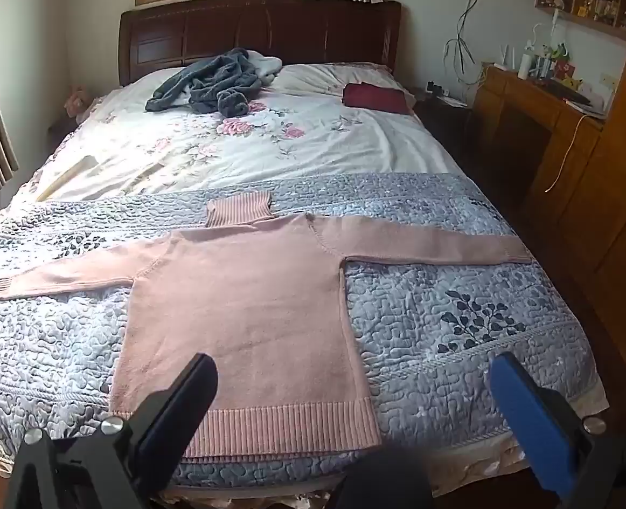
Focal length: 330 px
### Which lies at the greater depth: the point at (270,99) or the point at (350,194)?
The point at (270,99)

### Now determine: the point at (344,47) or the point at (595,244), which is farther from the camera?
The point at (344,47)

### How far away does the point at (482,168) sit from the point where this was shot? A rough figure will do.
2.2m

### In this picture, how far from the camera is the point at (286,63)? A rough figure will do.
1.8m

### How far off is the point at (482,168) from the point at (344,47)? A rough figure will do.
1.3m

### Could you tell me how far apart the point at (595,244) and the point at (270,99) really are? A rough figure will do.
1.8m

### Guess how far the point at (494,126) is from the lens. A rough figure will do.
2.0m

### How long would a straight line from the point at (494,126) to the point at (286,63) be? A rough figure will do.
1.5m

